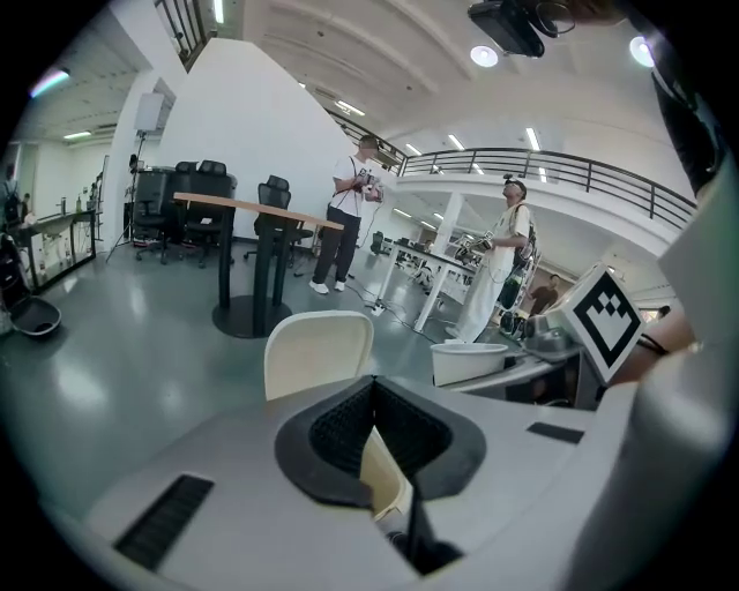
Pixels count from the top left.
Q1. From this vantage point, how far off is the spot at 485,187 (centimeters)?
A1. 293.4 centimeters.

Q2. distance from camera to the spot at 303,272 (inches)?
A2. 87.6 inches.

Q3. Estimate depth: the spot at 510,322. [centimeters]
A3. 237.6 centimeters.

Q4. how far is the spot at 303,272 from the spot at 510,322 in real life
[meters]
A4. 3.260 meters.

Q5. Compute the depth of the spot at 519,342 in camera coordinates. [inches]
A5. 93.8 inches.

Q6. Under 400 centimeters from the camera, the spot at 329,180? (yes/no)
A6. Yes.

